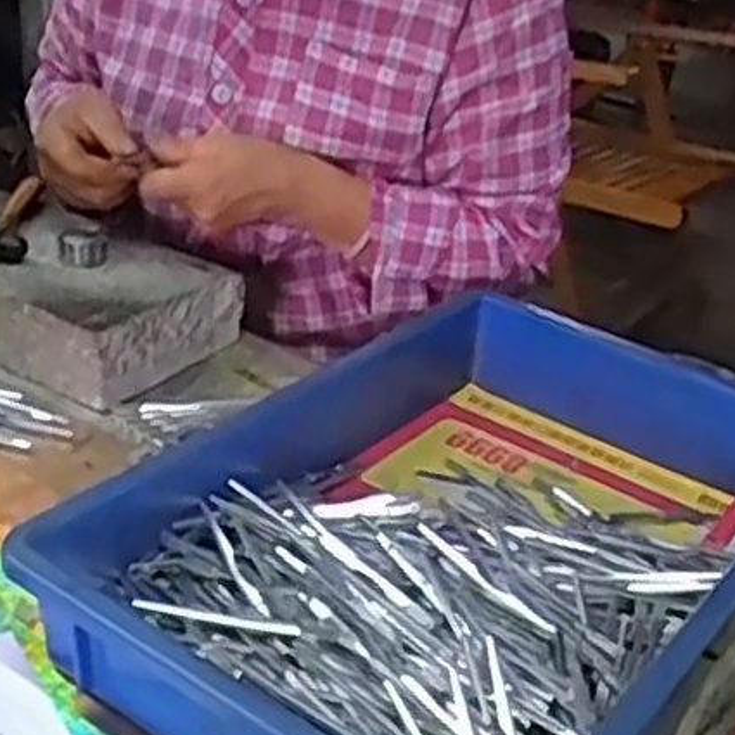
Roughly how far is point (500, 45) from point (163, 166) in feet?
0.833

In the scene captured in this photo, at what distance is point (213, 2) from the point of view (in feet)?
2.845

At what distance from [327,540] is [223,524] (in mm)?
57

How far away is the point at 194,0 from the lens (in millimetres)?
889

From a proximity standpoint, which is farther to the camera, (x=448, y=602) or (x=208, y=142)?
(x=208, y=142)

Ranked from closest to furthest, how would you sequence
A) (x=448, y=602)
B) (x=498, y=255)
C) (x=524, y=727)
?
(x=524, y=727)
(x=448, y=602)
(x=498, y=255)

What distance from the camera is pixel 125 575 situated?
1.932ft

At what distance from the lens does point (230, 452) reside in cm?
65.8

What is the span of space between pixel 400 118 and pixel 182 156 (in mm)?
160

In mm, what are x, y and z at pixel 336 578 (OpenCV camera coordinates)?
(-16, 110, 590)

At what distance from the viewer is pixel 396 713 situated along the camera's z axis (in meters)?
0.499

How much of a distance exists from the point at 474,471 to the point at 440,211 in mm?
234

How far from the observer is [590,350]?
0.773 m

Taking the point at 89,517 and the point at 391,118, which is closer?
the point at 89,517

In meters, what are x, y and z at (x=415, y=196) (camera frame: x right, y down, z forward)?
(0.037, -0.128, 0.881)

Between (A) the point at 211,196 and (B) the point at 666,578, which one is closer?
(B) the point at 666,578

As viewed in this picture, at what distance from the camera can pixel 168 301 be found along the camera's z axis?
0.808 meters

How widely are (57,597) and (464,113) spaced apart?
498 mm

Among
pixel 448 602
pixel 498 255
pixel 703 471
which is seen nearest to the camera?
pixel 448 602

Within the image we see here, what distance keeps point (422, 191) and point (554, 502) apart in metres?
0.289

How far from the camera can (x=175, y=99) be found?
909 millimetres

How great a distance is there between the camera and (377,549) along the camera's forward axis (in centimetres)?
62.4

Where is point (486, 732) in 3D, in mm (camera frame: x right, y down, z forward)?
(54, 164, 505)
